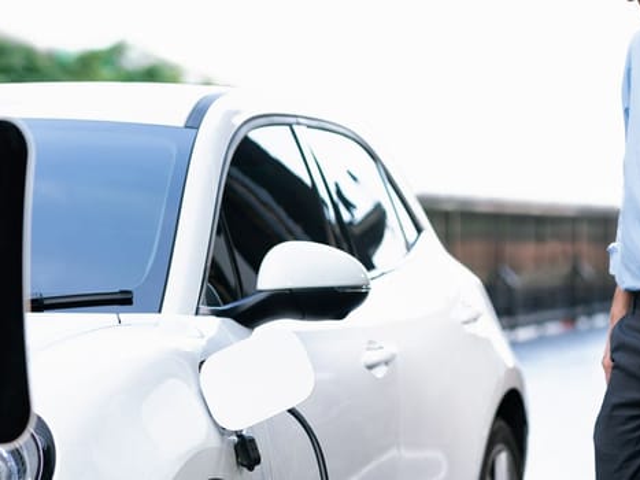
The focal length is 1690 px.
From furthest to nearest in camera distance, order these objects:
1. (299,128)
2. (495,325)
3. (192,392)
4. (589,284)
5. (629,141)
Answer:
(589,284), (495,325), (299,128), (629,141), (192,392)

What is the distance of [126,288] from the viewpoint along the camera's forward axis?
362 cm

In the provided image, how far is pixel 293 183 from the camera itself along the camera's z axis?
14.5ft

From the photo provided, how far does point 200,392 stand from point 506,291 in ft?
50.0

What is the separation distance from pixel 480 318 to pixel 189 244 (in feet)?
6.20

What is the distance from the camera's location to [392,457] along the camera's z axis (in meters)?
4.22

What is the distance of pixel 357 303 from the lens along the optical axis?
13.8 feet

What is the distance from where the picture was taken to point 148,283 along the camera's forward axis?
3.64 metres

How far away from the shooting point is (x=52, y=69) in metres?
72.3

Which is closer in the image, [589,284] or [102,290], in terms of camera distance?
[102,290]

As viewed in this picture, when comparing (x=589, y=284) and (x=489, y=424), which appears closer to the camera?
(x=489, y=424)

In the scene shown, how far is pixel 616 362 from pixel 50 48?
69687mm

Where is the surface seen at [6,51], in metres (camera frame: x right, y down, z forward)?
(-12.74, -7.65, 68.92)

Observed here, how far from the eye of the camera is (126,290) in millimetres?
3612

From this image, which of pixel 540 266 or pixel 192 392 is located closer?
pixel 192 392

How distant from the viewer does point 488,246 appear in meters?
18.2

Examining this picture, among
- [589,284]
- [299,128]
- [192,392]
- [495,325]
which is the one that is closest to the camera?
[192,392]

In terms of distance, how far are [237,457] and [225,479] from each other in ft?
0.23

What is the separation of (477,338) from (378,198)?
1.79 feet

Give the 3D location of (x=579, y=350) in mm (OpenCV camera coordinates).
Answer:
(2533, 1079, 16430)

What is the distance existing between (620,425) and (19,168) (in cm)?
246

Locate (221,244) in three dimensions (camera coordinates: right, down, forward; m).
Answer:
(-0.23, 0.01, 3.86)

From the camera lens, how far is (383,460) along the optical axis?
414 centimetres
